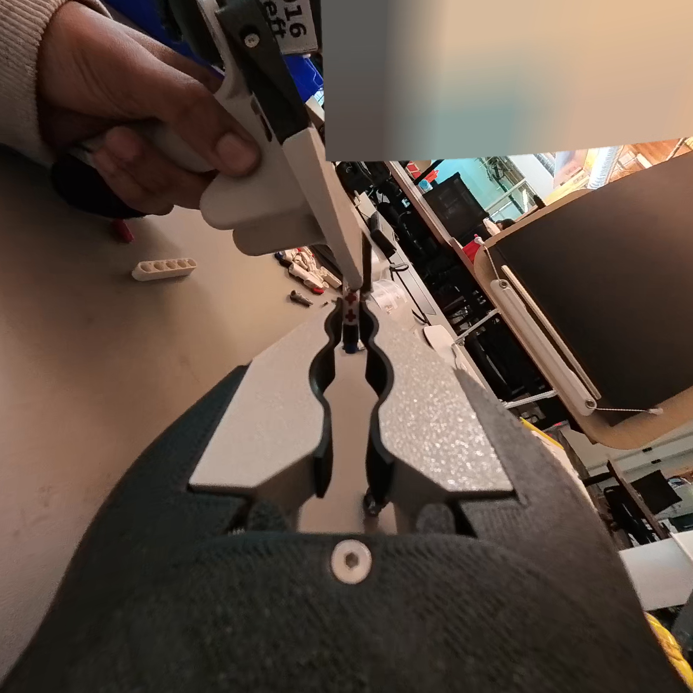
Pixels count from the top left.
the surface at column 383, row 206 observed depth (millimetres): 2191
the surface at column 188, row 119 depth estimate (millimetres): 130
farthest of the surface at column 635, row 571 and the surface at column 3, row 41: surface at column 635, row 571
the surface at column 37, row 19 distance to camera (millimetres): 115
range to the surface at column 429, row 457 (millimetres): 71
